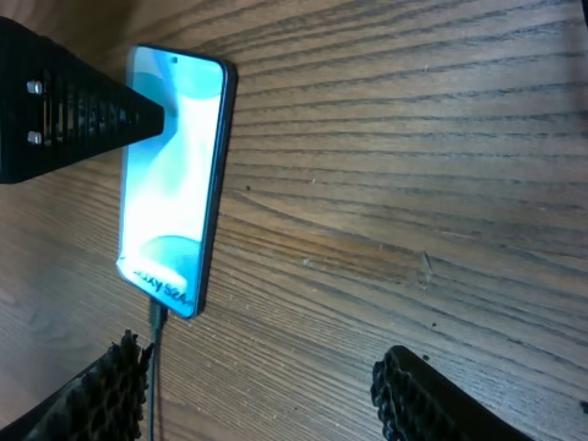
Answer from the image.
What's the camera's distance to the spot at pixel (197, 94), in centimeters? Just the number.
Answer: 21
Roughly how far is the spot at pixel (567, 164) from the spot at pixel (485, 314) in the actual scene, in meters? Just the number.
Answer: 0.07
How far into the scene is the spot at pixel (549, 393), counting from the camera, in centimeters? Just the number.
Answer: 16
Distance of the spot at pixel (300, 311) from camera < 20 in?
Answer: Yes
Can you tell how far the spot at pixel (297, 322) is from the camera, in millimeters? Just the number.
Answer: 218
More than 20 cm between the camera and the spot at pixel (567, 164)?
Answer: No
